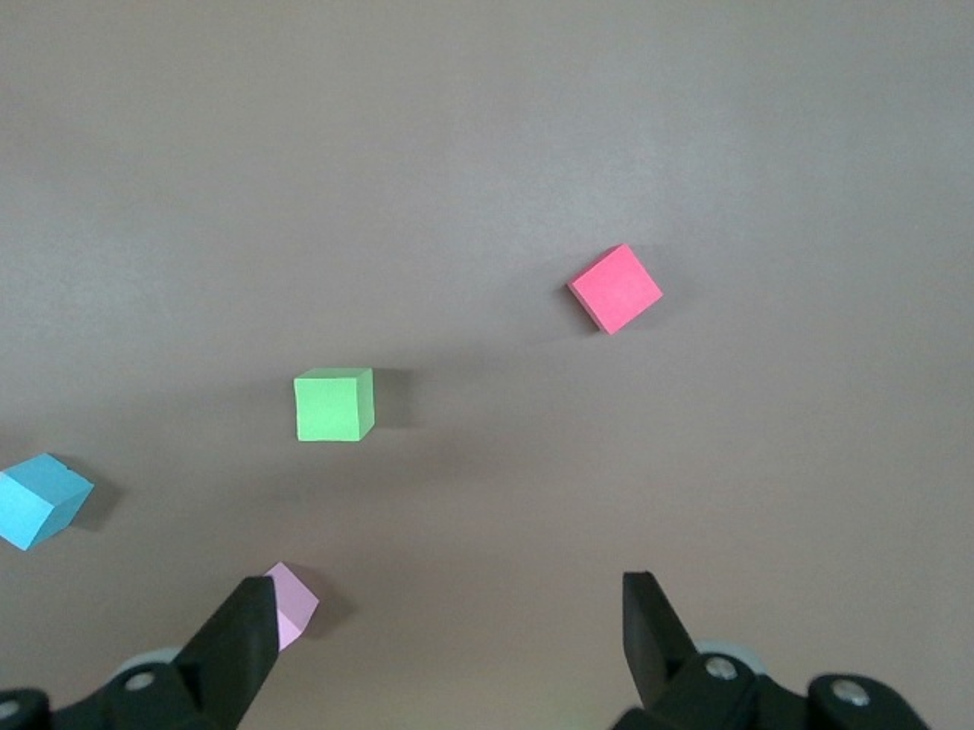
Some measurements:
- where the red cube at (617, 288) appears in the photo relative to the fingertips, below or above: above
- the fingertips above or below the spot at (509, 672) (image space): above
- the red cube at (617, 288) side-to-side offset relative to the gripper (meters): right by 0.127
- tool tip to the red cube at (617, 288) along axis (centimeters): 37.1
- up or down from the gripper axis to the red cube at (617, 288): up
